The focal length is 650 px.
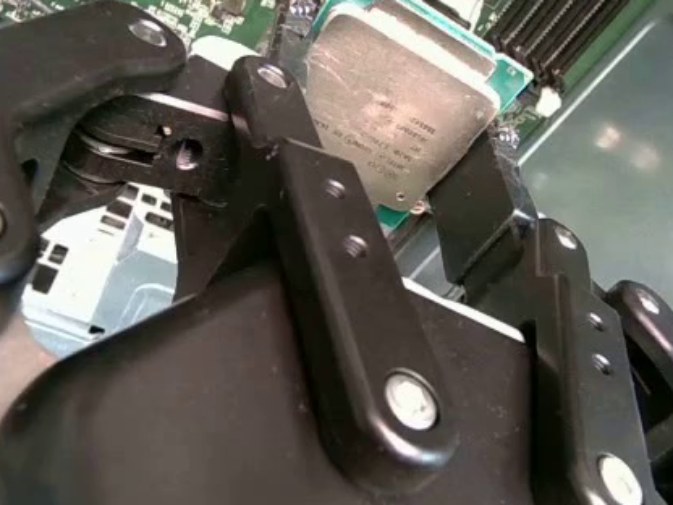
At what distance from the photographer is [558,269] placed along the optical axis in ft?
0.387

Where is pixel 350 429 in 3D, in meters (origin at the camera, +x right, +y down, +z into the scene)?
(0.001, 0.018, 0.066)

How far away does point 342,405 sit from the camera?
68mm

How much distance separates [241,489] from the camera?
0.061 m

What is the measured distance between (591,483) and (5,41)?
0.092m

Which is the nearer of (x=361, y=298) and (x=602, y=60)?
(x=361, y=298)

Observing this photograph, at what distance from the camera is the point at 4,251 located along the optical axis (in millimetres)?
62

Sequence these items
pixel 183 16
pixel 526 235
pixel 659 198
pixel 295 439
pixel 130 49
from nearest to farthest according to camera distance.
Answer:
pixel 295 439, pixel 130 49, pixel 526 235, pixel 659 198, pixel 183 16

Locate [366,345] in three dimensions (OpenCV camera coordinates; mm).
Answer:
(3, 10, 72)

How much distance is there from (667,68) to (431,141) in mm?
120

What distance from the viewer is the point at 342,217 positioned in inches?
3.52

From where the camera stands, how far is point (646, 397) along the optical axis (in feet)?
0.386

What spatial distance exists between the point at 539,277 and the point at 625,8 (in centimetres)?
17.0

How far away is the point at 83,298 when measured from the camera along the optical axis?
259 mm

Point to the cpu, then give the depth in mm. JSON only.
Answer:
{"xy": [402, 93], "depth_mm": 146}

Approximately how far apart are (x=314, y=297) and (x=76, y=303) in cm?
20.7

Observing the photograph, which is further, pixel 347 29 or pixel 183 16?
pixel 183 16

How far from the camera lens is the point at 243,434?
0.214 feet
